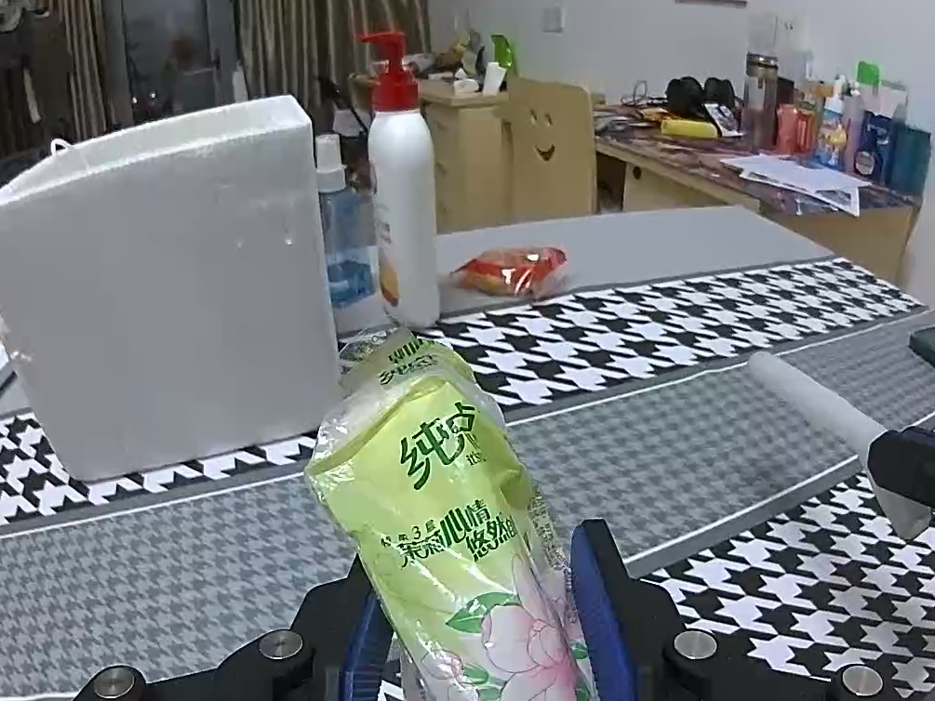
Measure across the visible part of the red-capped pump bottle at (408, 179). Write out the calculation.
Real size ≈ 4.0 cm
Endpoints: (372, 182), (435, 178)
Size in the image = √((435 - 372)² + (182 - 178)²) = 63 px
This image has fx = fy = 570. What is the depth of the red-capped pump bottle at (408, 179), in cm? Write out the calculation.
Depth = focal length × real size / size in the image = 570 × 4.0 / 63 = 36.2 cm
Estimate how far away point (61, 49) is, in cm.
227.1
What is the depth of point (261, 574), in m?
0.224
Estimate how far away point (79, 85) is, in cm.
252.8
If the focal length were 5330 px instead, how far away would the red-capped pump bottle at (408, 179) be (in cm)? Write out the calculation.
Depth = focal length × real size / size in the image = 5330 × 4.0 / 63 = 338.4 cm
